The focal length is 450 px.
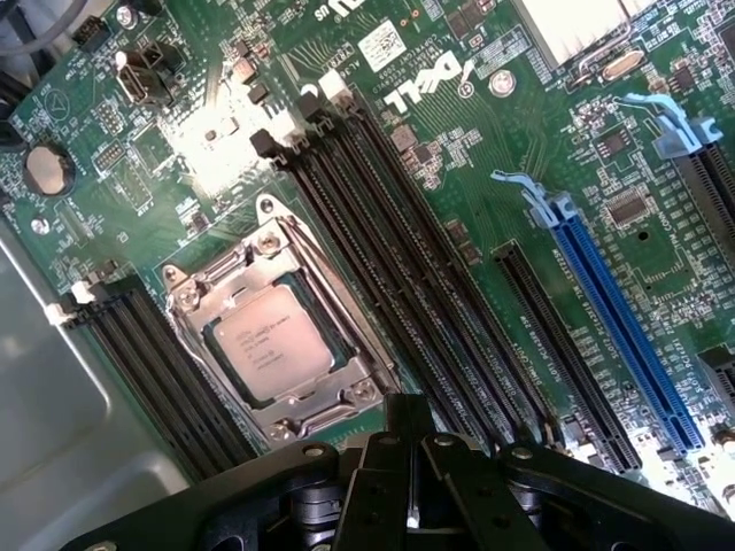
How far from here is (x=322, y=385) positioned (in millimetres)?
179

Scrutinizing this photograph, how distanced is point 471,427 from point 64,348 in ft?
0.60

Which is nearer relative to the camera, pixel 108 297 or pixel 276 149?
pixel 276 149

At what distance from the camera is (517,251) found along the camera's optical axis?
14.7 centimetres

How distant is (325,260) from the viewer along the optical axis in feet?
0.56

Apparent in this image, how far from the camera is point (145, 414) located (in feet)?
0.71

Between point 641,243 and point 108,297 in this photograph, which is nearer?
point 641,243

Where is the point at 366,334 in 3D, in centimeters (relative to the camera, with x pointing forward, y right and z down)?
(17.4, 0.0, 2.1)

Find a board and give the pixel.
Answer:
(643,264)

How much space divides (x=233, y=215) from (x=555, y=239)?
119mm

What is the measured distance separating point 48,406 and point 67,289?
2.13 inches

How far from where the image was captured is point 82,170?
0.628 ft

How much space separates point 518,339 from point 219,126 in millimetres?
136

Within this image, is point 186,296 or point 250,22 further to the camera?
point 186,296

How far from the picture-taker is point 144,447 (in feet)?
0.71

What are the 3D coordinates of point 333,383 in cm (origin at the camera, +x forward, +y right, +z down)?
(17.8, -1.3, 4.1)

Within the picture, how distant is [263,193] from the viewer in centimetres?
17.2

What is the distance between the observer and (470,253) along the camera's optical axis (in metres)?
0.16
